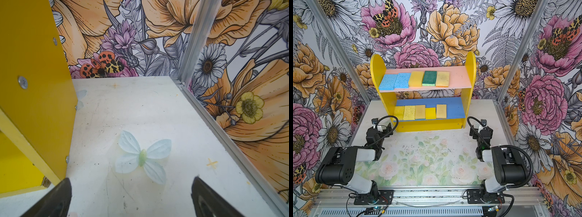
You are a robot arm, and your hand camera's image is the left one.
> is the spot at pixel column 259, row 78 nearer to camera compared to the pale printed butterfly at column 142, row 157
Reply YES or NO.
NO
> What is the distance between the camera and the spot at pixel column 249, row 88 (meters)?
about 0.296 meters
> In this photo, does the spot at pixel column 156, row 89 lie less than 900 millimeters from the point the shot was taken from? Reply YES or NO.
YES
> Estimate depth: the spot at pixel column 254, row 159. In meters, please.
about 0.287 meters
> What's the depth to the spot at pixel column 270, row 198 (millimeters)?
about 214 millimeters
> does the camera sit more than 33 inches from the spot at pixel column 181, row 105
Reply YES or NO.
NO
